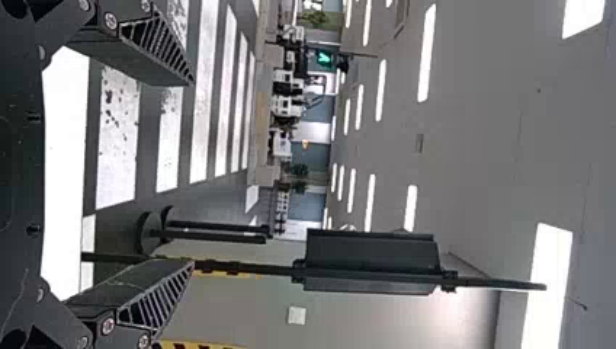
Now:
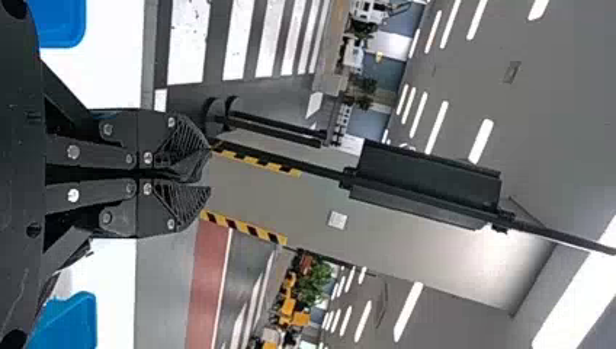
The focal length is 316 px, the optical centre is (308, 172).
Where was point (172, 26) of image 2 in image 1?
[99, 153]
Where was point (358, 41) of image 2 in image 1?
[283, 133]
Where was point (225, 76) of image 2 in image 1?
[159, 188]
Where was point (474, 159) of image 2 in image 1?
[409, 223]
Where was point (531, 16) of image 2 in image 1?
[419, 99]
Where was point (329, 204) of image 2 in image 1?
[285, 301]
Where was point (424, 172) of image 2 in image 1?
[368, 249]
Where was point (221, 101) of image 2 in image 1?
[156, 213]
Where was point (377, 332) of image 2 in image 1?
out of view
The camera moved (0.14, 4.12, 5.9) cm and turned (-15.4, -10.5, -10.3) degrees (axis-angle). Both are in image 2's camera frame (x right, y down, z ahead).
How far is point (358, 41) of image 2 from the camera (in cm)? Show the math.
In image 1: (283, 133)
Lens distortion: small
With the camera's turn undone = (283, 133) rotated by (15.4, 10.5, 10.3) degrees = (358, 43)
Shift in y = 43 - 41 = 2 px, too small to triangulate
Depth by eye ≈ 893.1 cm
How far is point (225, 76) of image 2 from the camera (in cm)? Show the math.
In image 1: (159, 188)
Lens distortion: small
With the camera's turn undone = (159, 188) rotated by (15.4, 10.5, 10.3) degrees = (228, 83)
Shift in y = 83 - 76 = 7 px, too small to triangulate
Depth by eye ≈ 249.2 cm
